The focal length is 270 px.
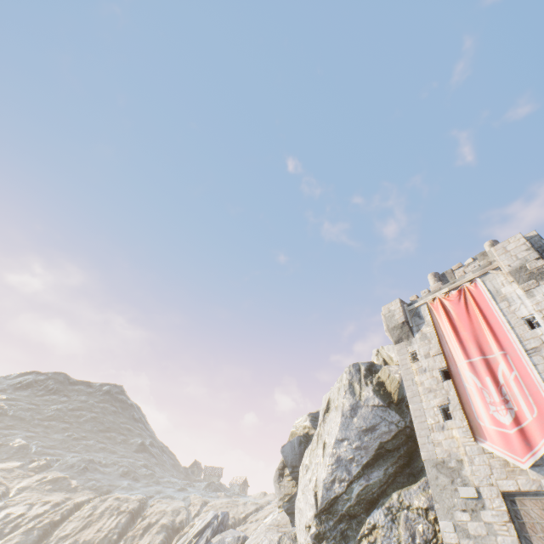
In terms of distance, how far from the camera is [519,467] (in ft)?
36.0

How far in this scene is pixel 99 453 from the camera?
7312 cm

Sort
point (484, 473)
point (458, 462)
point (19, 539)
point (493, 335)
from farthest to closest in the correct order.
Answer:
point (19, 539) > point (493, 335) > point (458, 462) > point (484, 473)

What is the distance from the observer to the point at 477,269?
16047mm

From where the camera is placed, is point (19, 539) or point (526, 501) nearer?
point (526, 501)

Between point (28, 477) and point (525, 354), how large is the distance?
76.2 metres

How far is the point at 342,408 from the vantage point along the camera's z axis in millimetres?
19609

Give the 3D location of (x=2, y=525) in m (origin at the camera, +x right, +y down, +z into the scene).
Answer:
(-35.58, 33.55, 35.97)

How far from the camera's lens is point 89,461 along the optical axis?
6162 centimetres

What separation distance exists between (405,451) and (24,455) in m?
78.7

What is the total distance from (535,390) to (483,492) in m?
4.84

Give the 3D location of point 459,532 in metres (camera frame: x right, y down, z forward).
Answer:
(7.96, 11.06, 11.55)

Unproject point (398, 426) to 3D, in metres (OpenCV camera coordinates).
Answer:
(7.87, 9.62, 16.95)

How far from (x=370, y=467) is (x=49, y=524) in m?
49.2

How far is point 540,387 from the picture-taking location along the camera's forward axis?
11.5 metres

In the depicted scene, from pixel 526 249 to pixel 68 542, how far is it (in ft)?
189

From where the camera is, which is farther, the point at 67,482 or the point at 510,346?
the point at 67,482

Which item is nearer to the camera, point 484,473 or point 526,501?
point 526,501

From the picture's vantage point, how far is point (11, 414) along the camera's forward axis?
74312 millimetres

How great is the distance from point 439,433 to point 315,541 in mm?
9657

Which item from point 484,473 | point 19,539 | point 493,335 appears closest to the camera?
point 484,473

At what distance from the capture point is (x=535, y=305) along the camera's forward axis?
1298 centimetres

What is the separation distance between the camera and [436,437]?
45.4 ft
